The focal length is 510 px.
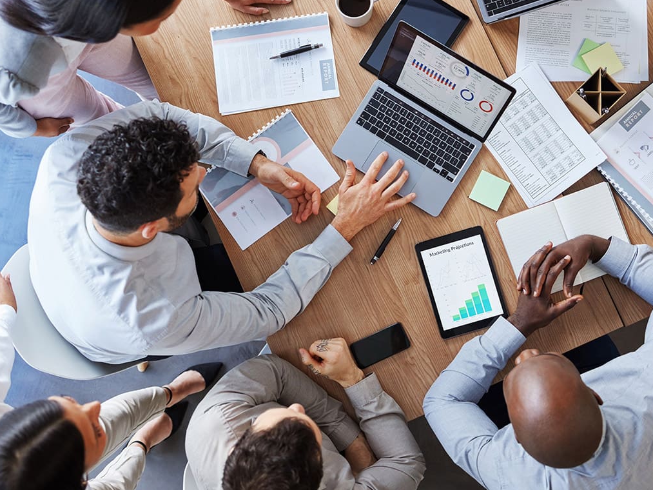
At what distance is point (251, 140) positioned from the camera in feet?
4.71

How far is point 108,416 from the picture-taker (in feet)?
5.02

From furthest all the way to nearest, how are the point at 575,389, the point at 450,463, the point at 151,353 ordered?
the point at 450,463, the point at 151,353, the point at 575,389

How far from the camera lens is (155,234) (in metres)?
1.19

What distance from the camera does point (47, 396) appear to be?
2231mm

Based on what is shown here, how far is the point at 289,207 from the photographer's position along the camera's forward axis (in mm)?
1417

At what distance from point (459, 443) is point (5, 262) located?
6.69 ft

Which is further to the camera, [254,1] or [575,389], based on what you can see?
[254,1]

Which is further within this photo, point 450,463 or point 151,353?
point 450,463

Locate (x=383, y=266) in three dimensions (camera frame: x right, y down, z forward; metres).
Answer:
(0.16, 0.06, 1.38)

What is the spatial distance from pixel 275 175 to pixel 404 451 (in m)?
0.83

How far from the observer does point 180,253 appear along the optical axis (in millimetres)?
1360

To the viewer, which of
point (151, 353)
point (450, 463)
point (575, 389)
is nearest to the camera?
point (575, 389)

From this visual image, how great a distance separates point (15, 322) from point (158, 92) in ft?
2.47

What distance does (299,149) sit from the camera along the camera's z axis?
1.43 m

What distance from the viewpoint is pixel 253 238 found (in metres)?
1.41

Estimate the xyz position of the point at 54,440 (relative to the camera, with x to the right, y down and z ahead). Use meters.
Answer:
(-0.61, 0.44, 1.14)

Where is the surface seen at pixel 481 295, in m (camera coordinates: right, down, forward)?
(0.42, 0.14, 1.35)

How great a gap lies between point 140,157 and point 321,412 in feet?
2.66

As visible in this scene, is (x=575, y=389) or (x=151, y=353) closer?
(x=575, y=389)

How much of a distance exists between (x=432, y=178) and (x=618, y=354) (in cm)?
91

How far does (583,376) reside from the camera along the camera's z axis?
1315mm

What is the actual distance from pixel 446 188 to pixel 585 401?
2.05ft
